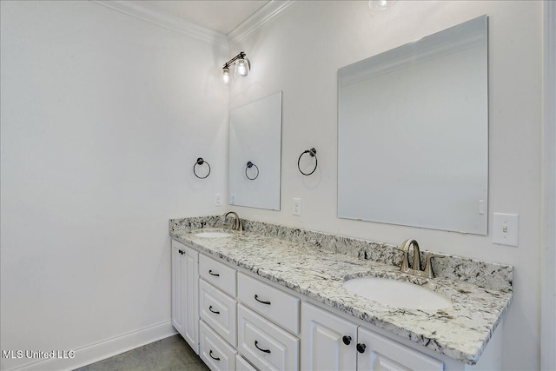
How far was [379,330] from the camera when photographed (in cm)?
90

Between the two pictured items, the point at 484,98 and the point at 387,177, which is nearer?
the point at 484,98

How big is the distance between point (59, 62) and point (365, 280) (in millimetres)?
2320

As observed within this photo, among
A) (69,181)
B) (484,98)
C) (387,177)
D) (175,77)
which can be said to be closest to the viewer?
(484,98)

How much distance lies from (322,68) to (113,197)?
69.5 inches

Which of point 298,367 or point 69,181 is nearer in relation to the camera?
point 298,367

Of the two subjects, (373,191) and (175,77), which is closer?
(373,191)

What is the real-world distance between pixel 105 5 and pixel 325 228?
7.37 ft

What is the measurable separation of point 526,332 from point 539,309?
10 cm

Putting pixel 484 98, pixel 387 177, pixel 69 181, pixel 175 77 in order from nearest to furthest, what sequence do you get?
pixel 484 98 < pixel 387 177 < pixel 69 181 < pixel 175 77

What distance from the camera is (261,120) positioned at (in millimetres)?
2297

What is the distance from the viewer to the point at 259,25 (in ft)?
7.59

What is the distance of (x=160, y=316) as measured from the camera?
2.30 meters

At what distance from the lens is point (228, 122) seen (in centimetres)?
271

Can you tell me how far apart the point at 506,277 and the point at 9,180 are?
8.65 ft

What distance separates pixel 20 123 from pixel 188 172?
3.69ft

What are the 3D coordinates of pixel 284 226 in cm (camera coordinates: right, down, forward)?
(5, 30, 207)

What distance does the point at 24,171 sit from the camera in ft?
5.73

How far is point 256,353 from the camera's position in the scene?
4.57 ft

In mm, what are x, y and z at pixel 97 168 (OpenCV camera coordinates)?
(-1299, -119, 2006)

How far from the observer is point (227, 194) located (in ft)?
8.91

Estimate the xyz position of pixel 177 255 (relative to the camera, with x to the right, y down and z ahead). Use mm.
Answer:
(-804, 564, 2230)

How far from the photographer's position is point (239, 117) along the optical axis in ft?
8.40
